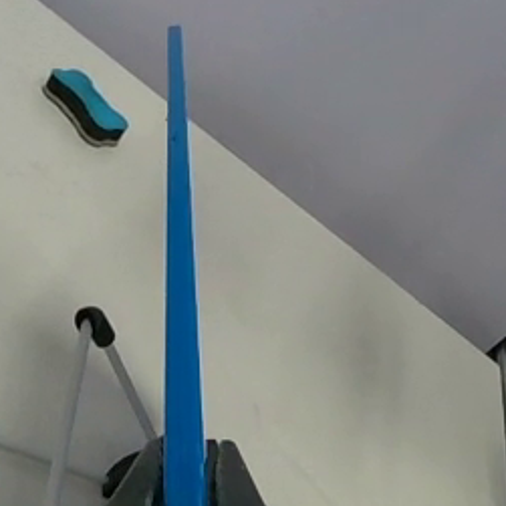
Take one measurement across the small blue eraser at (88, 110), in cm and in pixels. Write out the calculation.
Actual size ≈ 7.7 cm
Edge pixels: (53, 69), (116, 142)
Size in the image = √((116 − 53)² + (142 − 69)²) = 96 px
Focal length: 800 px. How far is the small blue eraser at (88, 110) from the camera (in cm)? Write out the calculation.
Depth = focal length × actual size ÷ size in the image = 800 × 7.7 ÷ 96 = 64.2 cm
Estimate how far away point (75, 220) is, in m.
0.554
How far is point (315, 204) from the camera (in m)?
0.846
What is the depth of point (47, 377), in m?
0.442
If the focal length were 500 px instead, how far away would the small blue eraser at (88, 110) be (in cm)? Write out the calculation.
Depth = focal length × actual size ÷ size in the image = 500 × 7.7 ÷ 96 = 40.1 cm
